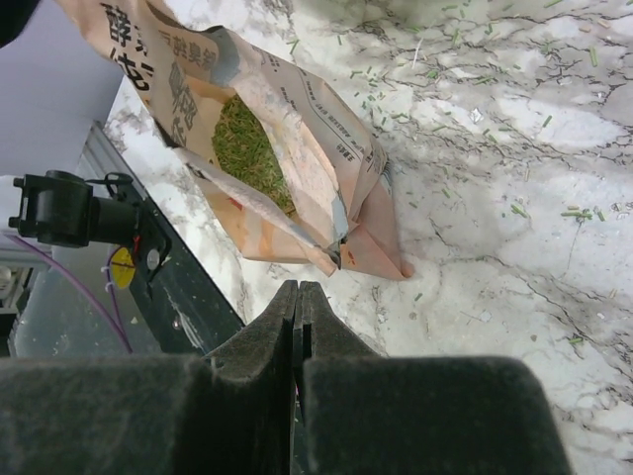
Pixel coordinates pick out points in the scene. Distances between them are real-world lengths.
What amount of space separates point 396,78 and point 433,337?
210 mm

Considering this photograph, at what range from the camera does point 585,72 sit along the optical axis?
0.781ft

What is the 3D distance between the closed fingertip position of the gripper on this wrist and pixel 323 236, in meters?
0.037

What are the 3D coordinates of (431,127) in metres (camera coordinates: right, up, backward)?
(0.087, 0.086, -0.298)

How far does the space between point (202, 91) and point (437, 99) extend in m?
0.182

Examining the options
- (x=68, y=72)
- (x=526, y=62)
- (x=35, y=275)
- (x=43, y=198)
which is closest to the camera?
(x=526, y=62)

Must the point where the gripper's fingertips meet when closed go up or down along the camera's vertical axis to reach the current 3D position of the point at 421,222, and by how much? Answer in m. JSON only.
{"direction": "up", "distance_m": 0.031}

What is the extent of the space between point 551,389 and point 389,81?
25.6 cm

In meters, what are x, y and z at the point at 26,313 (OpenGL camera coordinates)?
(-0.643, -0.162, -0.847)

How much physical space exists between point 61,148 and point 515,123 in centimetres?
77.3

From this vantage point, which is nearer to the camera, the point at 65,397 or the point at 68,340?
the point at 65,397

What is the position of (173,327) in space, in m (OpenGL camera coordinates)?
(-0.179, -0.108, -0.480)

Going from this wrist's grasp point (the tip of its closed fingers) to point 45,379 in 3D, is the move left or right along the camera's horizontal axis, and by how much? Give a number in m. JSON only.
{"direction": "left", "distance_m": 0.016}

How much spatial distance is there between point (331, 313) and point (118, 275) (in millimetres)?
575

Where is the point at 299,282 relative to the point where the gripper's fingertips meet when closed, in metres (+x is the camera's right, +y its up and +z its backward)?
(-0.011, -0.022, -0.215)

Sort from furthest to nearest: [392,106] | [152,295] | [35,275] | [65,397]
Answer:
[35,275]
[152,295]
[392,106]
[65,397]

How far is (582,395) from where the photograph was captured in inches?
8.69

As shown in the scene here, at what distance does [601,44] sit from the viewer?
23.4cm

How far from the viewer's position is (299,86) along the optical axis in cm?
20.9

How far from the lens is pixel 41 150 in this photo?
2.303ft

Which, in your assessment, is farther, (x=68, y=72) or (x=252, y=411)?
(x=68, y=72)

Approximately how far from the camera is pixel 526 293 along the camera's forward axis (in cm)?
24.5

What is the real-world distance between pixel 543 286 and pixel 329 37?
0.293 m

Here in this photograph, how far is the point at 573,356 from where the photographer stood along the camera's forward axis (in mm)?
225

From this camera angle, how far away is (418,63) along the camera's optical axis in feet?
1.021

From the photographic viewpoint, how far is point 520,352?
0.797 feet
